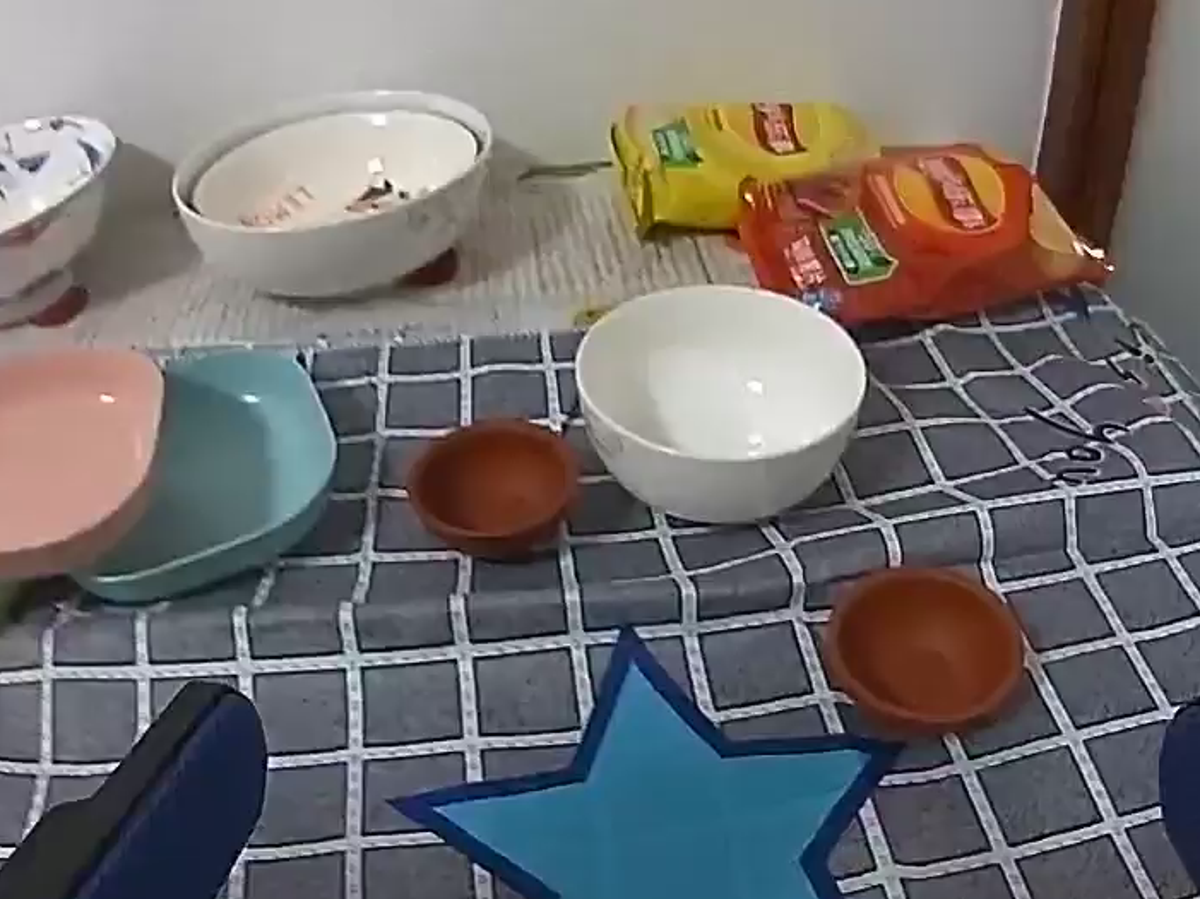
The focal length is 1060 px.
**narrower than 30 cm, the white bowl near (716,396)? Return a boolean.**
True

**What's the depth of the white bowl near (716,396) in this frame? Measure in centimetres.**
Maybe 48.8 cm.

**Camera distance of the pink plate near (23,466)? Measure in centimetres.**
41.1 cm.

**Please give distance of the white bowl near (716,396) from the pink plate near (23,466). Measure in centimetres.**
I get 33.0 cm.

